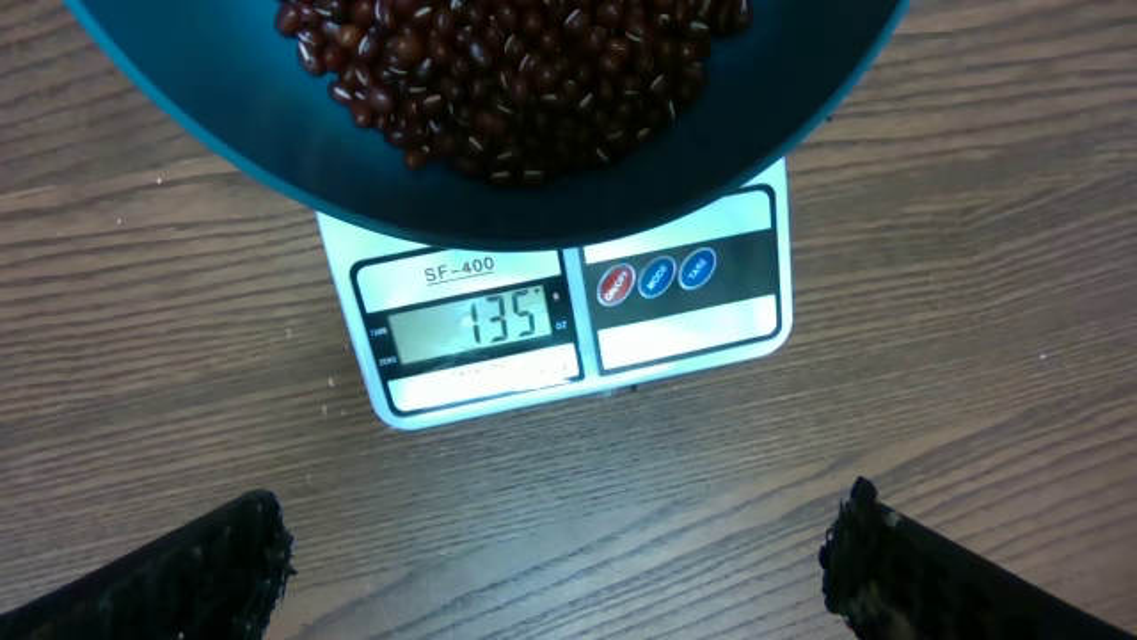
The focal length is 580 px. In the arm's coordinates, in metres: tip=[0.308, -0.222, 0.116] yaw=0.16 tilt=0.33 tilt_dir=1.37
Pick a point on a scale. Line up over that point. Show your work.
Scale: pixel (491, 331)
Going straight down, the gripper lands at: (532, 371)
Offset right in the image ≈ -0.014 m
Offset up in the image ≈ 0.014 m
Image right, in the arm's axes = (cos(yaw), sin(yaw)) = (cos(0.16), sin(0.16)) = (0.987, 0.159)
Image up, in the arm's axes = (-sin(yaw), cos(yaw)) = (-0.159, 0.987)
Move = offset right × image right + offset up × image up = -0.014 × (0.987, 0.159) + 0.014 × (-0.159, 0.987) = (-0.016, 0.012) m
New position = tip + move = (0.308, -0.222) + (-0.016, 0.012) = (0.292, -0.210) m
Distance to move = √((-0.016)² + 0.012²) = 0.02000 m
Lined up before the move (within 0.02 m)? 0.02000 ≥ 0.02, so no
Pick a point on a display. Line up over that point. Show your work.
Display: pixel (445, 329)
Going straight down, the gripper lands at: (532, 371)
Offset right in the image ≈ -0.029 m
Offset up in the image ≈ 0.016 m
Image right, in the arm's axes = (cos(yaw), sin(yaw)) = (cos(0.16), sin(0.16)) = (0.987, 0.159)
Image up, in the arm's axes = (-sin(yaw), cos(yaw)) = (-0.159, 0.987)
Move = offset right × image right + offset up × image up = -0.029 × (0.987, 0.159) + 0.016 × (-0.159, 0.987) = (-0.031, 0.011) m
New position = tip + move = (0.308, -0.222) + (-0.031, 0.011) = (0.277, -0.211) m
Distance to move = √((-0.031)² + 0.011²) = 0.033 m
Lined up before the move (within 0.02 m)? 0.033 ≥ 0.02, so no
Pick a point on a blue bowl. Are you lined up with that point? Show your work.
Blue bowl: pixel (203, 52)
Going straight down, the gripper lands at: (532, 371)
Offset right in the image ≈ -0.070 m
Offset up in the image ≈ 0.083 m
Image right, in the arm's axes = (cos(yaw), sin(yaw)) = (cos(0.16), sin(0.16)) = (0.987, 0.159)
Image up, in the arm's axes = (-sin(yaw), cos(yaw)) = (-0.159, 0.987)
Move = offset right × image right + offset up × image up = -0.070 × (0.987, 0.159) + 0.083 × (-0.159, 0.987) = (-0.082, 0.071) m
New position = tip + move = (0.308, -0.222) + (-0.082, 0.071) = (0.226, -0.151) m
Distance to move = √((-0.082)² + 0.071²) = 0.108 m
Lined up (within 0.02 m)? 0.108 ≥ 0.02, so no
